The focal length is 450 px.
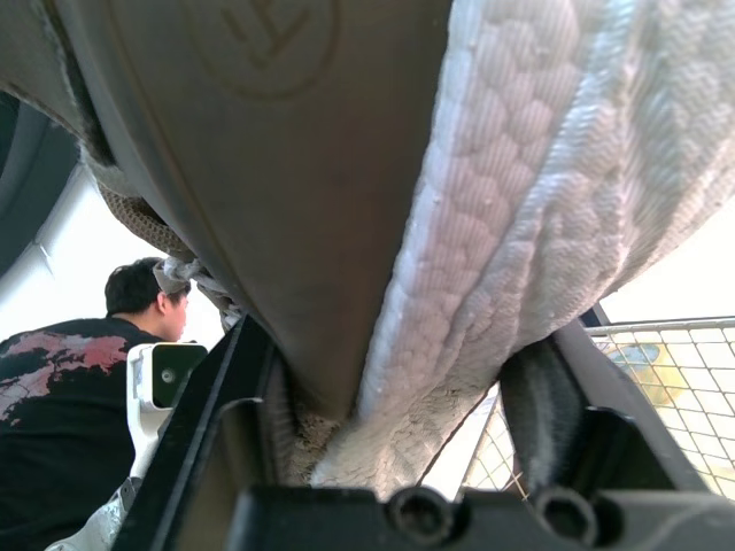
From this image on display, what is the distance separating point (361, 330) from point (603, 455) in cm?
3.9

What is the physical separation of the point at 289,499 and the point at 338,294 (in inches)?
1.03

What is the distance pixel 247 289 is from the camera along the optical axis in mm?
62

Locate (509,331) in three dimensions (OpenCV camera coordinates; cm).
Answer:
(2.1, 0.9, 6.6)

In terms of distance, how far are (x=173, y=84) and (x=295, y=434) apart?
6.1cm

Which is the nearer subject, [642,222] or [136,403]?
[642,222]

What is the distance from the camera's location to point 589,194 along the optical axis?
0.189 ft

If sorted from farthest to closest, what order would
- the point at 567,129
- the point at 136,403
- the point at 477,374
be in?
the point at 136,403 > the point at 477,374 > the point at 567,129

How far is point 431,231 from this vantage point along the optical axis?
0.184 ft

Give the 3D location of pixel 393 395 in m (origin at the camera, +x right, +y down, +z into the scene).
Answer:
(0.004, 0.019, 0.070)

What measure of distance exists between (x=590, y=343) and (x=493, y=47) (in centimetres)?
4.8

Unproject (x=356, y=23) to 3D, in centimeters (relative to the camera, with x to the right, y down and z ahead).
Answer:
(-0.2, -3.1, 5.5)

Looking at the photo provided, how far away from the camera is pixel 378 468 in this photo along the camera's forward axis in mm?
96

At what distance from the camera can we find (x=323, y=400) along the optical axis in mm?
75

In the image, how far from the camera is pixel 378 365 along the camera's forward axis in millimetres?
65

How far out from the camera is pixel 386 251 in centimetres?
5.8

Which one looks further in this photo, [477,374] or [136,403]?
[136,403]

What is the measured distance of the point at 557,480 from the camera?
0.218 feet

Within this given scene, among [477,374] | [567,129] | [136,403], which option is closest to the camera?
[567,129]

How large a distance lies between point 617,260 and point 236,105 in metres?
0.056

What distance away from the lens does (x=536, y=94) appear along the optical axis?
0.184 ft

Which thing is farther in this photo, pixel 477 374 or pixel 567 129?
pixel 477 374
